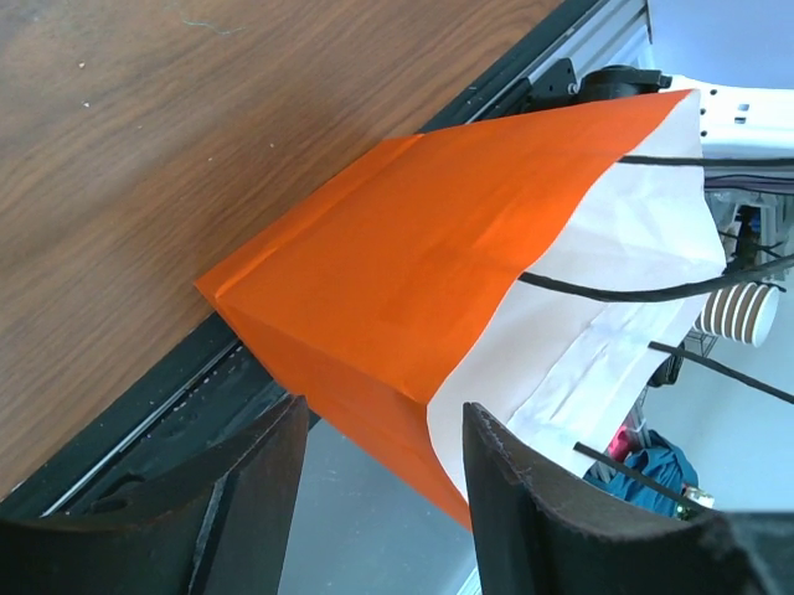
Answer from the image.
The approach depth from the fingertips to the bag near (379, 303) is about 7 cm.
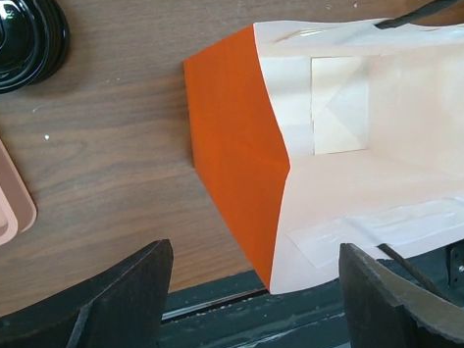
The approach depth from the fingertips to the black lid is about 18 cm.
